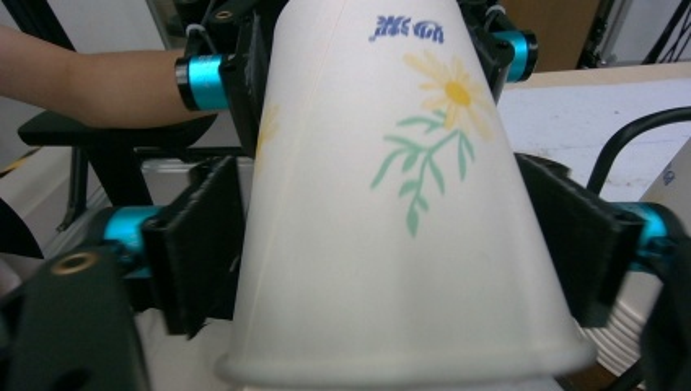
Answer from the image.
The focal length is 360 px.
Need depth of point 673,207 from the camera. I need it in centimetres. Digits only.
14.0
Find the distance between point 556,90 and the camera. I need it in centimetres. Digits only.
45.5
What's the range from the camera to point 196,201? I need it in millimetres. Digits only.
80
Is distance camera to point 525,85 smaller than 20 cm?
No.
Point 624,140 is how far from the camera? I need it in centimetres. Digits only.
15.5
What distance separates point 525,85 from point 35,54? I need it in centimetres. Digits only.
55.0
